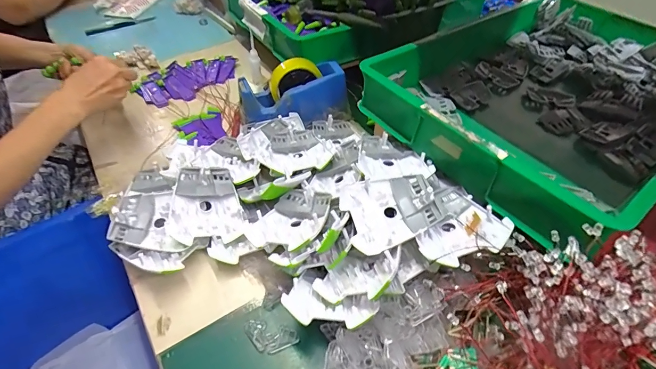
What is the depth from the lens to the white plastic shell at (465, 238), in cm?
37.8
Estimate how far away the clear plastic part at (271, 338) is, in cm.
39.5
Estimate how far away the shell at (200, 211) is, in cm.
47.4
